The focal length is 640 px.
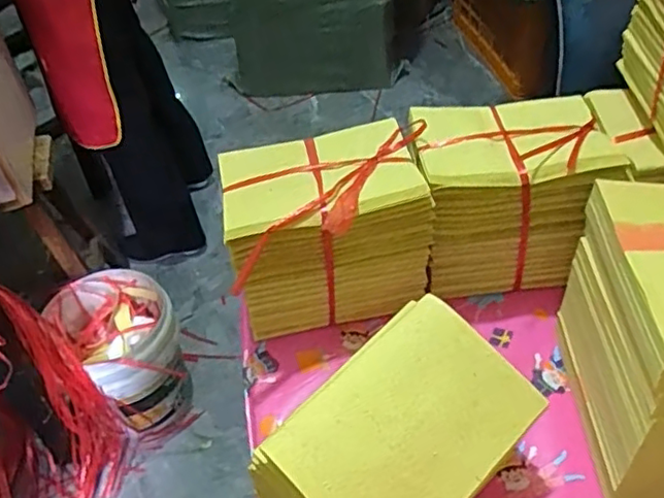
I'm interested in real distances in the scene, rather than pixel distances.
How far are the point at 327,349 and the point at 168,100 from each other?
1.199m

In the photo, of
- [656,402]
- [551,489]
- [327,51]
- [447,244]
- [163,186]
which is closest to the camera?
[656,402]

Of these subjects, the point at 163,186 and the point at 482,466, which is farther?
the point at 163,186

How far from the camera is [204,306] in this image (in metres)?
1.591

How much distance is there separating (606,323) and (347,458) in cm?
20.5

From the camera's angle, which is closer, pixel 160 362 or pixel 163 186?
pixel 160 362

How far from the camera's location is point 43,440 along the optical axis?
1.254 m

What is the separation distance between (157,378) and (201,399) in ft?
0.604

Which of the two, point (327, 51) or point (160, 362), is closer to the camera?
point (160, 362)

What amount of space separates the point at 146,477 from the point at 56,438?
0.194 meters

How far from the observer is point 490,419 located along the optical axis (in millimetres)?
420

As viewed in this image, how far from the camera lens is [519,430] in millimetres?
419

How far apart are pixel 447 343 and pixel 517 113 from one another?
250mm

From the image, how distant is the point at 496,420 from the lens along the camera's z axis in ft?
1.379

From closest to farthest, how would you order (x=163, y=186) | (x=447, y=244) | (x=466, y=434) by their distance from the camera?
(x=466, y=434) → (x=447, y=244) → (x=163, y=186)

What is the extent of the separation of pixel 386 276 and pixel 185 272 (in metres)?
1.180

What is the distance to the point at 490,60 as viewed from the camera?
2.154 m

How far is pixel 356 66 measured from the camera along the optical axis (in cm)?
198.8

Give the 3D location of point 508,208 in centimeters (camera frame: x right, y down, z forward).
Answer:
(14.6, -3.3, 52.3)

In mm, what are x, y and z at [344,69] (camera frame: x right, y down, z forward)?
(41, -563, 2004)

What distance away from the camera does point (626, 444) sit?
1.357 feet

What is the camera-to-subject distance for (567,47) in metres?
1.151

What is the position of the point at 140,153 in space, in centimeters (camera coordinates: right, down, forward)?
(-50.3, -25.3, 170.1)
